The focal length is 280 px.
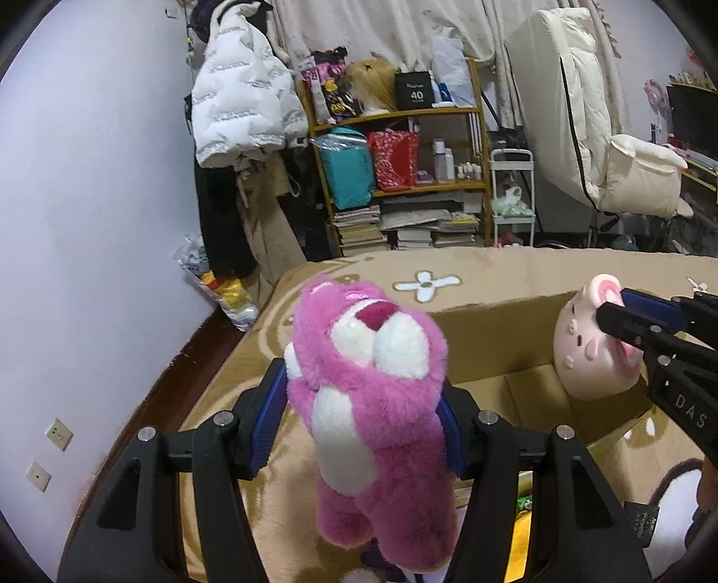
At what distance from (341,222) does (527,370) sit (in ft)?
3.26

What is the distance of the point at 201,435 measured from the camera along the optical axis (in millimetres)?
63

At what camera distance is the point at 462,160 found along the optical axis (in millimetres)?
1152

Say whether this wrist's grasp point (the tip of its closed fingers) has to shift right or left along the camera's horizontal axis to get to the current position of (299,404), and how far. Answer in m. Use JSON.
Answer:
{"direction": "left", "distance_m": 0.023}

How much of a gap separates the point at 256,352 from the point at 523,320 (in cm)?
37.9

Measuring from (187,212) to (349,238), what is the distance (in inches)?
29.14

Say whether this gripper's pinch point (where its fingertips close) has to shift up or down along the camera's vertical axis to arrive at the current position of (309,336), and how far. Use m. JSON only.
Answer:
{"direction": "up", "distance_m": 0.019}

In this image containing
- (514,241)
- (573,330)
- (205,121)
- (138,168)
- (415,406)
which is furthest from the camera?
(514,241)

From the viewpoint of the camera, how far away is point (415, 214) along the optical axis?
116.3 centimetres

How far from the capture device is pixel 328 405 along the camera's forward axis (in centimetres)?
8.6

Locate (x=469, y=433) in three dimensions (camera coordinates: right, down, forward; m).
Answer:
(0.034, 0.042, 0.070)

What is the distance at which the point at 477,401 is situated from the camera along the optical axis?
0.861 ft

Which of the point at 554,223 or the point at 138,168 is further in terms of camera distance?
the point at 554,223

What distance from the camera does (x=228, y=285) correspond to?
1.08 m

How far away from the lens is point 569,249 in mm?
494

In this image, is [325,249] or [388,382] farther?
[325,249]

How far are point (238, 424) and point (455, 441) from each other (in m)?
0.07

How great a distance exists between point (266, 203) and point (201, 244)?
33.1cm

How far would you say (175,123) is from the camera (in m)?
0.87

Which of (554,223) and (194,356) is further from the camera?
(554,223)

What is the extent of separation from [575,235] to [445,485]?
5.821 feet

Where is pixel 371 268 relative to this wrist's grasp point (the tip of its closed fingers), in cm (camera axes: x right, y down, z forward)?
(3.4, -8.5, 42.9)

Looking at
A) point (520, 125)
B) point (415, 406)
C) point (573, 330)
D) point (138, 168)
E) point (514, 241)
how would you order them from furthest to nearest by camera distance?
point (514, 241) > point (520, 125) > point (138, 168) > point (573, 330) > point (415, 406)

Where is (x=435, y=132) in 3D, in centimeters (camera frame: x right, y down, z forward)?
(37.8, -75.0, 110.4)

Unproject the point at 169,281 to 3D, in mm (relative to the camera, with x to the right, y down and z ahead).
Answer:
(-771, -46, 962)

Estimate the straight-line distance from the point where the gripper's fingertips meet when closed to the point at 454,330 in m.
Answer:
0.14

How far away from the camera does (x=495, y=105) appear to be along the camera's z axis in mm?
975
